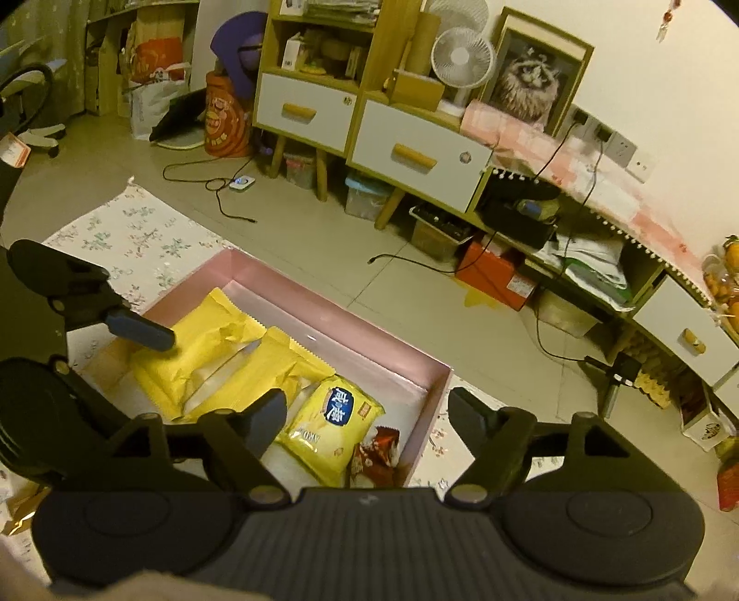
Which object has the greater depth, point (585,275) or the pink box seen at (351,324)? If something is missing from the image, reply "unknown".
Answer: point (585,275)
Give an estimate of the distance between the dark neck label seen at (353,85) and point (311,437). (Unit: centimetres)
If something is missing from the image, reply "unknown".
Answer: unknown
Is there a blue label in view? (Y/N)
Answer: Y
